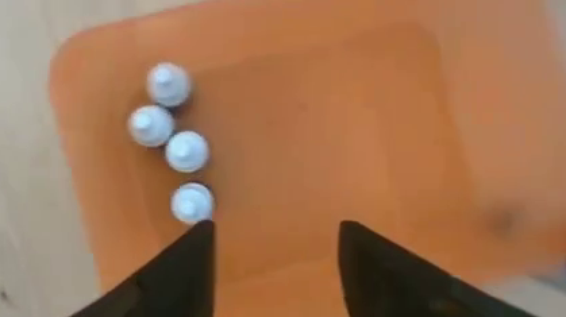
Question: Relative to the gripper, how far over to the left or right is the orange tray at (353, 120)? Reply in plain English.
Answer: Something like 4.5 cm right.

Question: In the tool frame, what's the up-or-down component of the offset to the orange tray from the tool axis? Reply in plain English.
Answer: About 0.2 cm up.

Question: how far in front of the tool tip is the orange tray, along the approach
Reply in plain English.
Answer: Around 12.5 cm forward.

